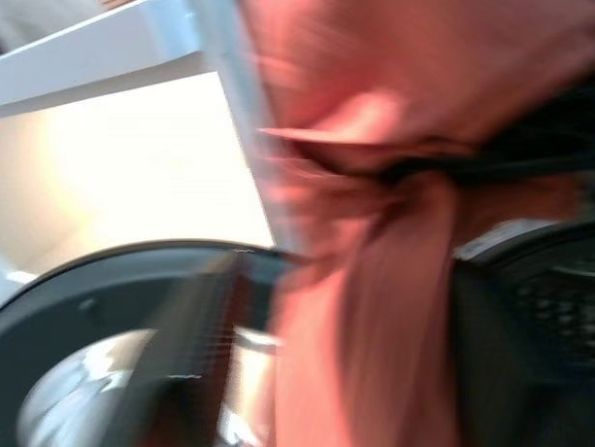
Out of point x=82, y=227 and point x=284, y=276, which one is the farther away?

point x=82, y=227

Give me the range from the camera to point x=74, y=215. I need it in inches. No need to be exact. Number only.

36

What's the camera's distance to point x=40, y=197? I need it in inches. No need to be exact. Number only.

33

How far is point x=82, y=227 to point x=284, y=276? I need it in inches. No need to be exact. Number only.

32

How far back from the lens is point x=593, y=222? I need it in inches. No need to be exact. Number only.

10

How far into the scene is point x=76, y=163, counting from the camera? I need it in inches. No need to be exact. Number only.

35

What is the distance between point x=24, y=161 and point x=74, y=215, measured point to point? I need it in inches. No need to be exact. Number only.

6

